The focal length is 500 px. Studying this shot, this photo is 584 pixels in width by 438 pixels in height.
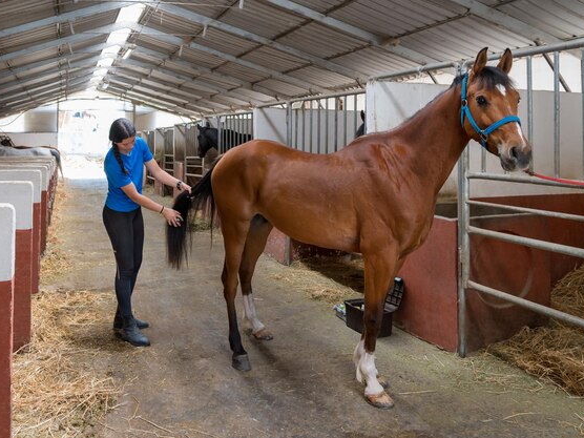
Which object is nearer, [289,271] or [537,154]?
[537,154]

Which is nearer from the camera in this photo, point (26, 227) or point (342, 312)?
point (26, 227)

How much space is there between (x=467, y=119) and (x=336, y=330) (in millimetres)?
1650

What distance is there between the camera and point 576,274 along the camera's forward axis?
12.3 ft

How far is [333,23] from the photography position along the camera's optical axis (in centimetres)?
782

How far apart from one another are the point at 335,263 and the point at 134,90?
19.4m

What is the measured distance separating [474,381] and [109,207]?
222cm

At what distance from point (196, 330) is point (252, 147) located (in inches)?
49.7

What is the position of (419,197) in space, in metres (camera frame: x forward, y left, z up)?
(2.41, -0.62, 0.10)

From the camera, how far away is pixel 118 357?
2790mm

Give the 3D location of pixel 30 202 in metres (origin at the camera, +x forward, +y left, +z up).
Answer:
(2.72, 1.40, 0.09)

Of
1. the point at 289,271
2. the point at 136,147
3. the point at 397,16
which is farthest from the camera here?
the point at 397,16

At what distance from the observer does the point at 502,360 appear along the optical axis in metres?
2.75

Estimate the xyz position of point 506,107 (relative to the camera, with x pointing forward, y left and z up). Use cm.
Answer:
(205, -89, 46)

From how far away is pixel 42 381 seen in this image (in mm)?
2401

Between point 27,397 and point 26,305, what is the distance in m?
0.74

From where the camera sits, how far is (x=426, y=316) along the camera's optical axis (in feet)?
10.0

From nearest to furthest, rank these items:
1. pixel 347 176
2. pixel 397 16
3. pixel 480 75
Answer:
pixel 480 75 → pixel 347 176 → pixel 397 16

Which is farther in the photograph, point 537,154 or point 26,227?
point 537,154

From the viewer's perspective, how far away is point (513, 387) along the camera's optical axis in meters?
2.44

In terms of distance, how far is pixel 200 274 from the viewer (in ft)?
15.4

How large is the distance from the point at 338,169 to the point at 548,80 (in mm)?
5559

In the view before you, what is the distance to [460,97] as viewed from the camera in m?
2.27
